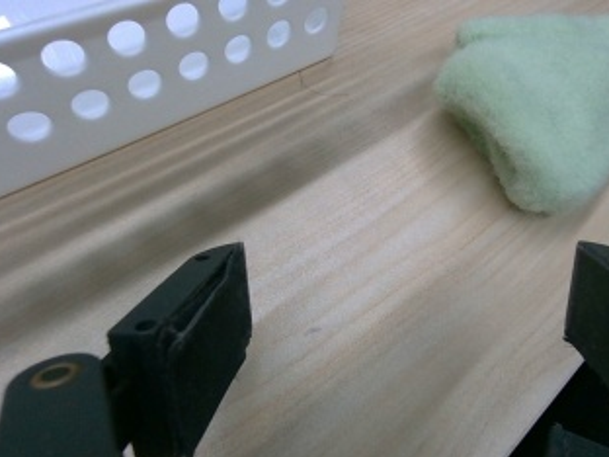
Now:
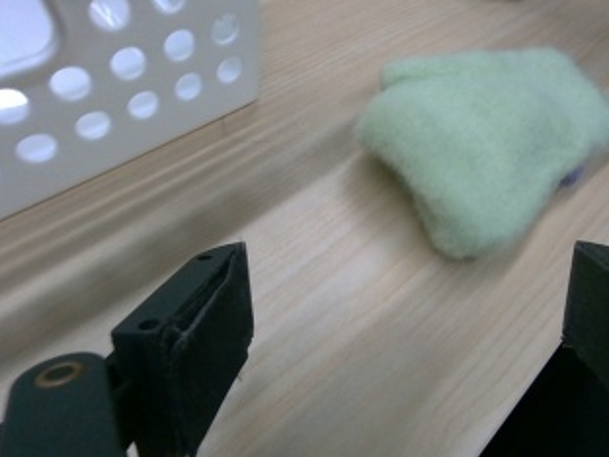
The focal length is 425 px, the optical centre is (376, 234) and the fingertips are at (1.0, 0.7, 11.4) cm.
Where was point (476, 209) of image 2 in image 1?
[558, 163]
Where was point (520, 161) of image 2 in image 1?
[598, 120]
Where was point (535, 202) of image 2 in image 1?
out of view
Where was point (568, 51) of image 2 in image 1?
out of view
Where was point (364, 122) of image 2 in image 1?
[445, 75]
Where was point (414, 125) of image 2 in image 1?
[499, 79]
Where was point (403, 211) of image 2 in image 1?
[476, 167]
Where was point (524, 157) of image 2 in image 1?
[602, 116]
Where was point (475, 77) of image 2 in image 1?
[552, 38]
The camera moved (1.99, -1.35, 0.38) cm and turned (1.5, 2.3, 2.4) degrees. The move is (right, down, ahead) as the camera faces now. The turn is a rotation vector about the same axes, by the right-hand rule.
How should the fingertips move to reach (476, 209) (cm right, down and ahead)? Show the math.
In image 1: (558, 163)
Lens distortion: small
Corrected for the turn = (558, 163) rotated by (-1.5, -2.3, -2.4) degrees = (535, 168)
Parallax in x = 535 - 476 = 59 px
Pixels from centre = 535 - 376 = 159 px
Depth = (focal length · move right - pixels from centre · move ahead) / parallax = (425 · 1.99 - 159 · 0.38) / 59 = (845.75 - 60.42) / 59 = 785.33 / 59 = 13.3 cm
Right of the camera = (x - centre x) · depth / focal length = (476 - 376) · 13.3 / 425 = 3.1 cm
Down from the camera = (y - centre y) · depth / focal length = (209 - 234) · 13.3 / 425 = -0.8 cm
Offset = (right, down, depth) - fingertips = (3.1, -0.8, 13.3) - (1.0, 0.7, 11.4) = (2.1, -1.5, 1.9) cm
Between the fingers? no
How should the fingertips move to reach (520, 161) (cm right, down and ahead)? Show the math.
In image 1: (598, 120)
Lens distortion: small
Corrected for the turn = (598, 120) rotated by (-1.5, -2.3, -2.4) degrees = (571, 125)
Parallax in x = 571 - 520 = 51 px
Pixels from centre = 571 - 376 = 195 px
Depth = (focal length · move right - pixels from centre · move ahead) / parallax = (425 · 1.99 - 195 · 0.38) / 51 = (845.75 - 74.1) / 51 = 771.65 / 51 = 15.1 cm
Right of the camera = (x - centre x) · depth / focal length = (520 - 376) · 15.1 / 425 = 5.1 cm
Down from the camera = (y - centre y) · depth / focal length = (161 - 234) · 15.1 / 425 = -2.6 cm
Offset = (right, down, depth) - fingertips = (5.1, -2.6, 15.1) - (1.0, 0.7, 11.4) = (4.1, -3.3, 3.7) cm
Between the fingers? no
